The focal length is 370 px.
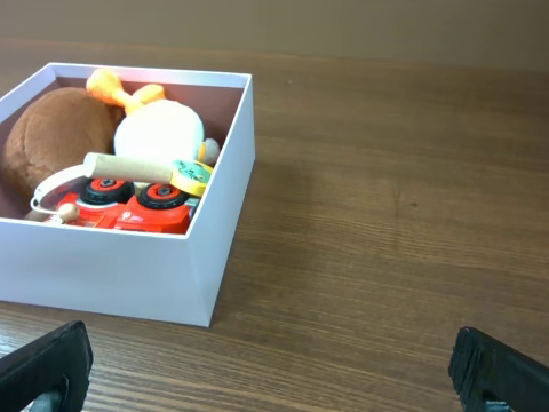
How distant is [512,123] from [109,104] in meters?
0.45

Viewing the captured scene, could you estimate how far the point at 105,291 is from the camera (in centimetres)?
23.5

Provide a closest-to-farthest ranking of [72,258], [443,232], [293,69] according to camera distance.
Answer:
[72,258], [443,232], [293,69]

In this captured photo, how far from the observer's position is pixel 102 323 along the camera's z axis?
0.842ft

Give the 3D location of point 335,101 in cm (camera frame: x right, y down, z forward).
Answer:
(7.9, -13.5, 47.8)

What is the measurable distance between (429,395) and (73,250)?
225 millimetres

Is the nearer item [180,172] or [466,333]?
[466,333]

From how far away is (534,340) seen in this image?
24.7 centimetres

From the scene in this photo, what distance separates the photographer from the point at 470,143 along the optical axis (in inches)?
16.26

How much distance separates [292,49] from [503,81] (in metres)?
0.32

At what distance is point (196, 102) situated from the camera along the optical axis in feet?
1.14

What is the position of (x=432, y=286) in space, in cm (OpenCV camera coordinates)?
(11.9, 6.1, 27.7)

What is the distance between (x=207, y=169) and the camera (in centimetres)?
28.6

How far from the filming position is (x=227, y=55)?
1.911ft

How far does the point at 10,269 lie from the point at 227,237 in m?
0.14

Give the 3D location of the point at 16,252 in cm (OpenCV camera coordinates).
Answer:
(-15.1, 2.7, 21.6)

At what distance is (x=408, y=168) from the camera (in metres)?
0.38

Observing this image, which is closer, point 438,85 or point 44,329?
point 44,329

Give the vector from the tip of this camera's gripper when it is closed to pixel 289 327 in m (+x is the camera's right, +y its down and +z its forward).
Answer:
(0.010, 0.049, 0.159)

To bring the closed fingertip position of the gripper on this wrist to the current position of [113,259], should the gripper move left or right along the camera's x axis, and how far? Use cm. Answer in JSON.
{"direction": "left", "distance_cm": 9.1}

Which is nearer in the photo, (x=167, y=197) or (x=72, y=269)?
(x=72, y=269)

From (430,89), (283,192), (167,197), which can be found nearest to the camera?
(167,197)

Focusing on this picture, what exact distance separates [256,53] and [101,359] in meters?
0.50

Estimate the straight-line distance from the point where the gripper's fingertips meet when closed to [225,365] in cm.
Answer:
15.9

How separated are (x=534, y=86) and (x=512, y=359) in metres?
0.58

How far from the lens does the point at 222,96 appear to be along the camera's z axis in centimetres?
34.0

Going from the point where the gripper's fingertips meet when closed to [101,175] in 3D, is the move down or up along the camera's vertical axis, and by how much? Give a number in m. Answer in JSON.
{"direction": "up", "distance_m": 0.053}
